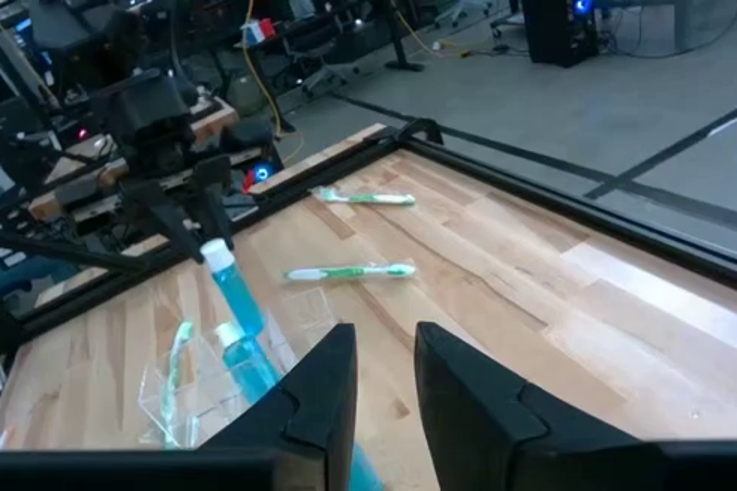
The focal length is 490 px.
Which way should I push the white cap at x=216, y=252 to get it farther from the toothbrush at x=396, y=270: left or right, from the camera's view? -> Left
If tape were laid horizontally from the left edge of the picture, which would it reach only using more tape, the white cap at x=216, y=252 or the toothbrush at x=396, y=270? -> The toothbrush
